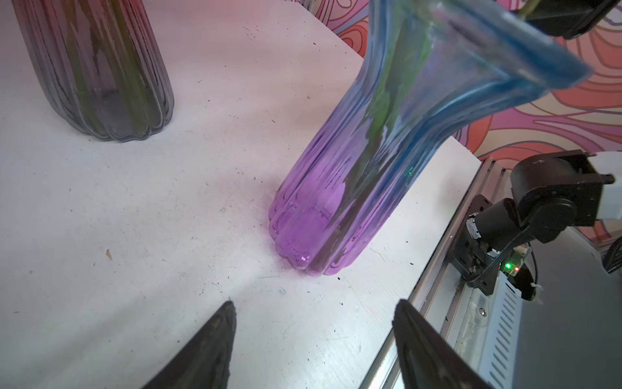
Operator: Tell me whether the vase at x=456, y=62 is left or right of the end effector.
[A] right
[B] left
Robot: [A] right
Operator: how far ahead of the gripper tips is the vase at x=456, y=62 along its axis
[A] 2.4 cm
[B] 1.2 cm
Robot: [A] 2.4 cm
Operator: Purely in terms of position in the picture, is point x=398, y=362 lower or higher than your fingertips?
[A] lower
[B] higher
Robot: [A] lower
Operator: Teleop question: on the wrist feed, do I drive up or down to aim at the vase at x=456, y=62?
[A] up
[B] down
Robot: [A] up
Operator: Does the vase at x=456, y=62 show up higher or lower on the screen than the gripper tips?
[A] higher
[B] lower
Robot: [A] higher
